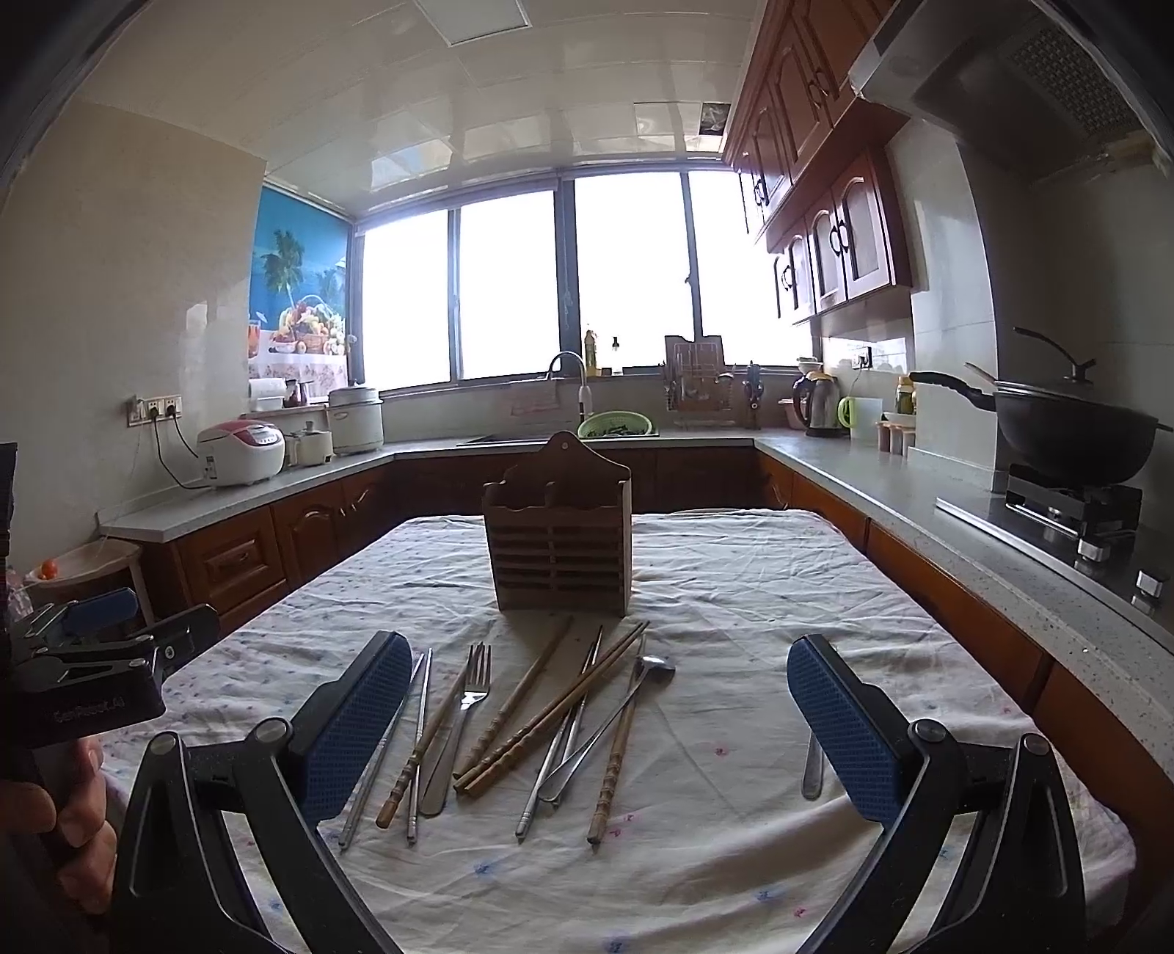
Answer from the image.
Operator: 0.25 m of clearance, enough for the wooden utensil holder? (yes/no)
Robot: Yes
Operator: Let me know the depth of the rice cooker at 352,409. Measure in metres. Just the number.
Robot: 1.752
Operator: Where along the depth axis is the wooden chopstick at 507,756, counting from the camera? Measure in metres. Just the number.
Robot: 0.255
